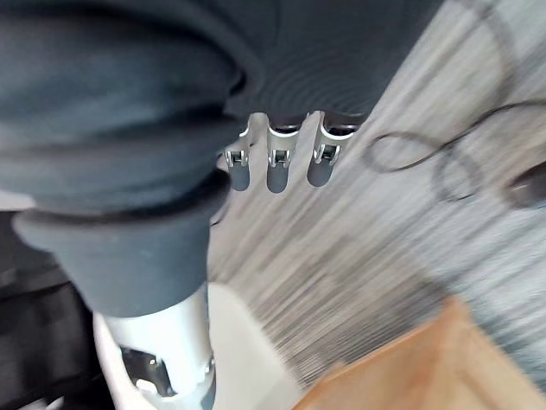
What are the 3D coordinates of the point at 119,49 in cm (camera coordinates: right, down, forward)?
(-2.1, -2.2, 3.7)

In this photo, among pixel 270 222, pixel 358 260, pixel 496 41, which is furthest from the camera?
pixel 270 222

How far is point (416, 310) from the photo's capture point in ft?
1.808

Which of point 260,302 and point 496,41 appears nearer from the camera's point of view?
point 496,41

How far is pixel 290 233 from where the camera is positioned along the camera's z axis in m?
0.732

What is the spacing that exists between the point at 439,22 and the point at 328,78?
603 millimetres

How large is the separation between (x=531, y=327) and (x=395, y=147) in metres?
0.400

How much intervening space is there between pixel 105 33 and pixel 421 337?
55.3 cm

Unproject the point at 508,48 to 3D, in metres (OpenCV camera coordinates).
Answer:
(0.396, -0.264, 0.448)

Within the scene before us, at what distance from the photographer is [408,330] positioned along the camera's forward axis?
1.842ft

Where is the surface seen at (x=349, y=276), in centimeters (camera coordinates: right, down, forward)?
(18.8, 17.6, 63.6)

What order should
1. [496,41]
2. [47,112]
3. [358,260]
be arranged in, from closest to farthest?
[47,112] → [496,41] → [358,260]

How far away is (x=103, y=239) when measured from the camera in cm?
5.0

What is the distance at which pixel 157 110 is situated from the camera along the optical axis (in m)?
0.045

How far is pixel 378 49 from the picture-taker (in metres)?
0.071

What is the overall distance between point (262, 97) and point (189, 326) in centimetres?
6.5

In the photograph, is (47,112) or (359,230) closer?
(47,112)

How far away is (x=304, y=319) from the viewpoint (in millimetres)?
725

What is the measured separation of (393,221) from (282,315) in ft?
1.409

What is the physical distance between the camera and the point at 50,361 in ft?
2.728

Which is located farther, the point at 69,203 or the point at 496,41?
the point at 496,41

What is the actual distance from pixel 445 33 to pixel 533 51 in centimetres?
14.2

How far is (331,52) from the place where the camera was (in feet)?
0.216
